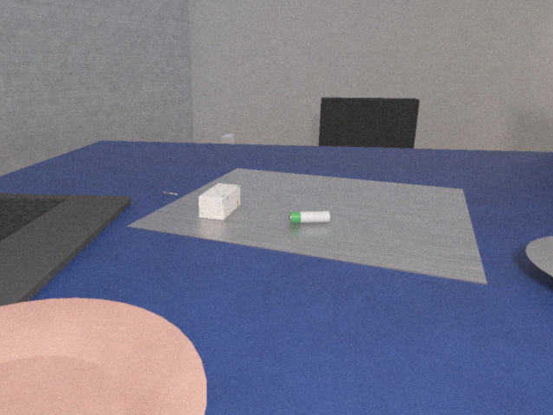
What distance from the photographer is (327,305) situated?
37.0 centimetres

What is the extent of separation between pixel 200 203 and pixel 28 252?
0.213 m

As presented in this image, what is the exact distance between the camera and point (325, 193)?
695mm

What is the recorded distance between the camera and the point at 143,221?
0.548m

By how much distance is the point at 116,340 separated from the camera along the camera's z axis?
0.293 metres

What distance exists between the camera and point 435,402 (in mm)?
269

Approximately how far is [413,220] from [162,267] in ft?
1.094

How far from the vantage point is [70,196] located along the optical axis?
1.997 ft

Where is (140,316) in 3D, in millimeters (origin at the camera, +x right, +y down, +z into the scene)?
(-98, 78, 307)

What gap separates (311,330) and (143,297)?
147 millimetres

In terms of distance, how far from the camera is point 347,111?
2086 mm

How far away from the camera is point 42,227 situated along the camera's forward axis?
0.488 metres

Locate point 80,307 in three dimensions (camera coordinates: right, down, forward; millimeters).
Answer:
(-147, 75, 317)
